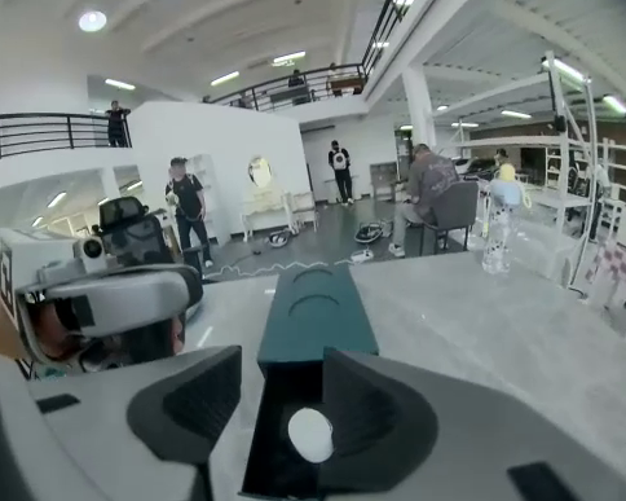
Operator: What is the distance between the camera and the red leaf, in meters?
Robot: not found
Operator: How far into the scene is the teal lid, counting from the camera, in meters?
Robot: 0.30 meters
